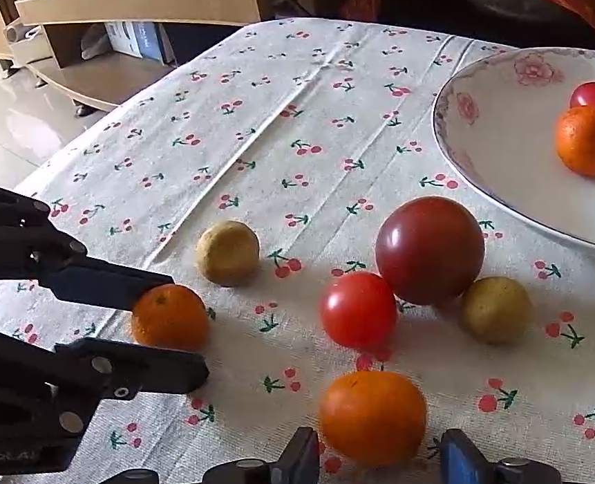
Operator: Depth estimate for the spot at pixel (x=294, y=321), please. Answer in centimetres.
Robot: About 20.6 centimetres from the camera.
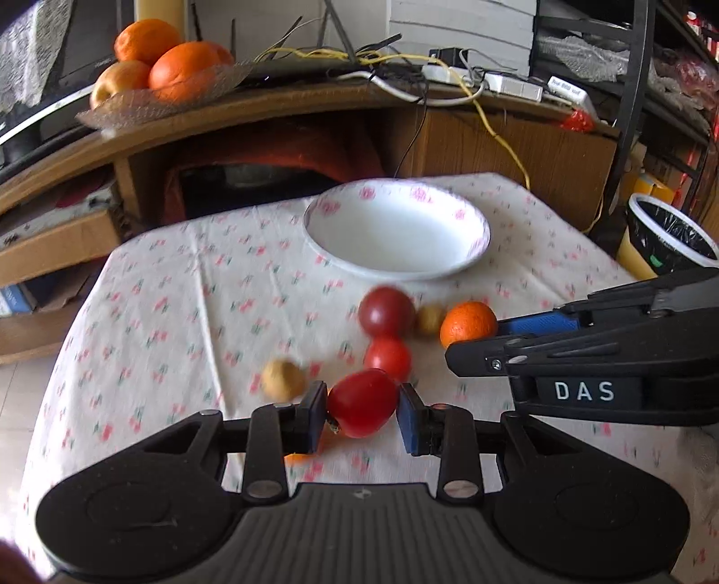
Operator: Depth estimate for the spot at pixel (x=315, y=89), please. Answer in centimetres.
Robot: About 33.8 centimetres from the camera.
